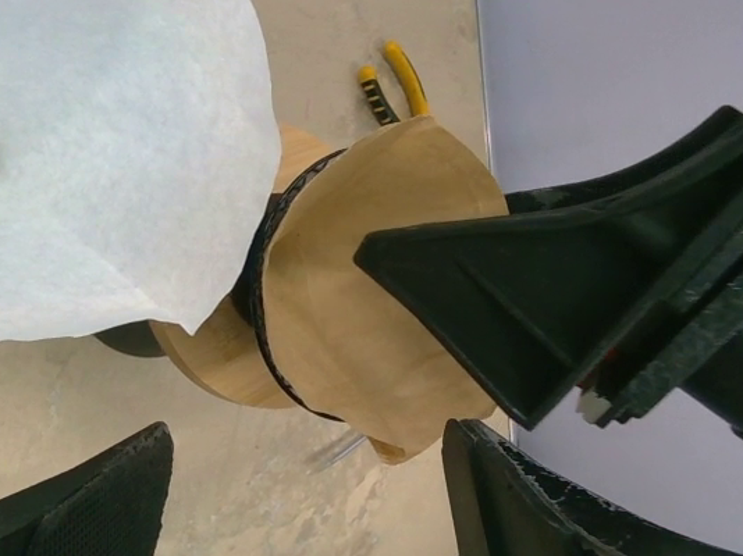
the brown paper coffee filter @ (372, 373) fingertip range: 0.05 m.
